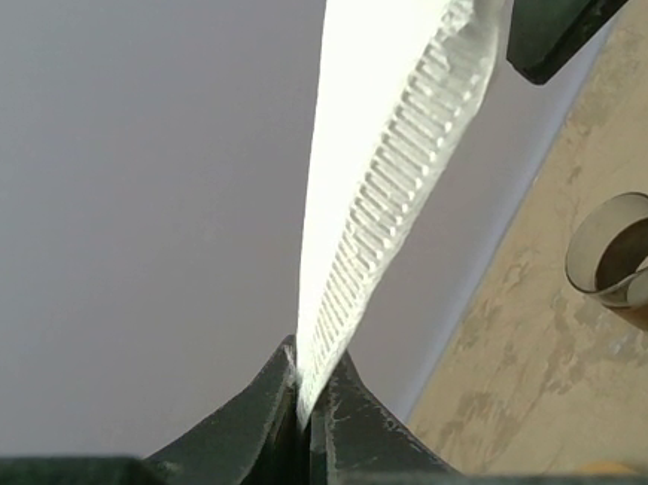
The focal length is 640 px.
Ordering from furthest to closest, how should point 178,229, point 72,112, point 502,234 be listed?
point 502,234 → point 178,229 → point 72,112

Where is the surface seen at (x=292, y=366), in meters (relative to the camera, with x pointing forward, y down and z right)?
(0.124, 0.024, -0.006)

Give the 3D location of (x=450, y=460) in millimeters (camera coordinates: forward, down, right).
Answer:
(631, 217, 126)

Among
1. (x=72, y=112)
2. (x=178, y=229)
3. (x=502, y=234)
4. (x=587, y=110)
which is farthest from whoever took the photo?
(x=502, y=234)

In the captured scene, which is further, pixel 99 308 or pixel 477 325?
pixel 477 325

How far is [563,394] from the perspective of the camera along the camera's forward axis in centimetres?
54.0

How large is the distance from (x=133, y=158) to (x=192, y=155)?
59mm

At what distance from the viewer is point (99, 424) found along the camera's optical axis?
0.670 m

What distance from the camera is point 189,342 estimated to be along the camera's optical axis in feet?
2.262

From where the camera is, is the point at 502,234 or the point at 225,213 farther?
the point at 502,234

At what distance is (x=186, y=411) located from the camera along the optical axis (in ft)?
2.285

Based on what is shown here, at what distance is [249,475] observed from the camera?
0.243ft

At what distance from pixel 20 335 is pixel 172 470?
0.629 m

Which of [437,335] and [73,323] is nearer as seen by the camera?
[73,323]

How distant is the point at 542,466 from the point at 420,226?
323 millimetres

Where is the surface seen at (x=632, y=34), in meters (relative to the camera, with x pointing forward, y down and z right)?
(0.725, -0.241, 0.358)

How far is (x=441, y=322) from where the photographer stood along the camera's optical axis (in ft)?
2.546

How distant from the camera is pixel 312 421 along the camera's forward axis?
0.100m

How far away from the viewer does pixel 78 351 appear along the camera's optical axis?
2.149 ft

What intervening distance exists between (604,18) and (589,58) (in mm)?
742

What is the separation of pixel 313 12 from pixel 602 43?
1.226ft

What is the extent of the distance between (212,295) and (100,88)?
237 millimetres

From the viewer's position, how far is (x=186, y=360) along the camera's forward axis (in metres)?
0.690
